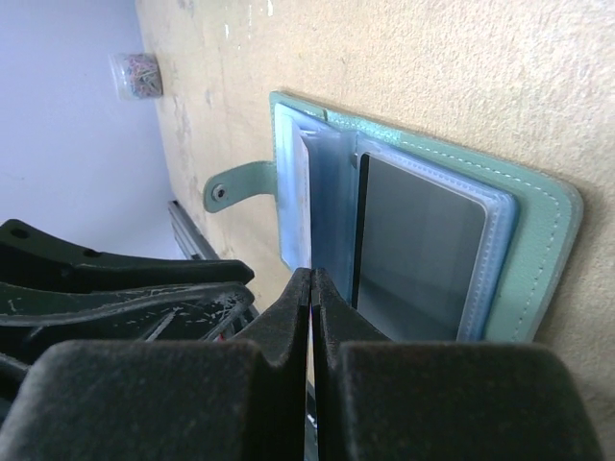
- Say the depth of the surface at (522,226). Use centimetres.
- Around 8.9 cm.
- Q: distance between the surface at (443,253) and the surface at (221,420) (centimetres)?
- Around 8.9 cm.
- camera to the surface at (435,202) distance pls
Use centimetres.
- Around 10.6 cm.
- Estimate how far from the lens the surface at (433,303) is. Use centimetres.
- Around 11.5 cm.
